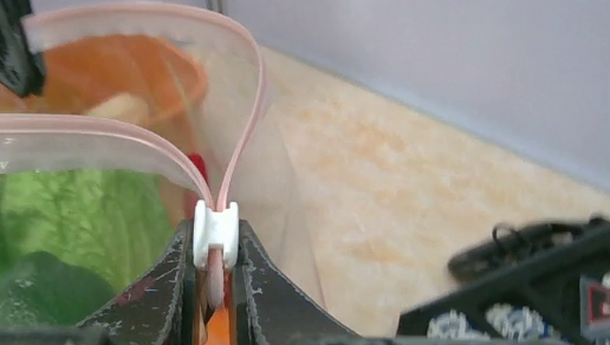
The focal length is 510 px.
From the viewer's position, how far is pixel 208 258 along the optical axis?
0.114 m

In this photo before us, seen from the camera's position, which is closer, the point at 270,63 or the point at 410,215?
the point at 410,215

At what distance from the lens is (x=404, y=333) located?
41.6 cm

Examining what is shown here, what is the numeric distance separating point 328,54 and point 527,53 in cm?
32.2

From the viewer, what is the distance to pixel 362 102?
0.775 m

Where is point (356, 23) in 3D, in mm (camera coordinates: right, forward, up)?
(76, 795, 229)

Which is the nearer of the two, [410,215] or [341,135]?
[410,215]

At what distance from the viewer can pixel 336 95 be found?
2.597 feet

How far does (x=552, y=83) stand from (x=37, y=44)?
58.7 cm

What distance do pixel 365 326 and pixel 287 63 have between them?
523 millimetres

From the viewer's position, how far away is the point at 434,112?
0.753 metres

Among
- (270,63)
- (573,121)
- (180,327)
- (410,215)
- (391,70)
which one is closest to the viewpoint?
(180,327)

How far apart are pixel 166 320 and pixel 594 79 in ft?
2.081

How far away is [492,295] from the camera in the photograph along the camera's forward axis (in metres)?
0.444

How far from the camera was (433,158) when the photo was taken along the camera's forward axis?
2.200 ft

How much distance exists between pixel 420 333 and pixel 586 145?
364 mm

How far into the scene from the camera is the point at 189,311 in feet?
0.271

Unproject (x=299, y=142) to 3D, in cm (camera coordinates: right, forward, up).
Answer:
(-0.9, 69.6, 4.1)

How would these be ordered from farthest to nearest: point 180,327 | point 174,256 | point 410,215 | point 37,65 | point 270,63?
point 270,63, point 410,215, point 37,65, point 174,256, point 180,327

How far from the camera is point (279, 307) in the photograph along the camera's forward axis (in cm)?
8.6

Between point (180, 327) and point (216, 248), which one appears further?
point (216, 248)

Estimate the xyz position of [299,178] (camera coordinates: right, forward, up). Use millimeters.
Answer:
(-9, 637, -8)

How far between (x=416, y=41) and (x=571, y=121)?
21.8 cm
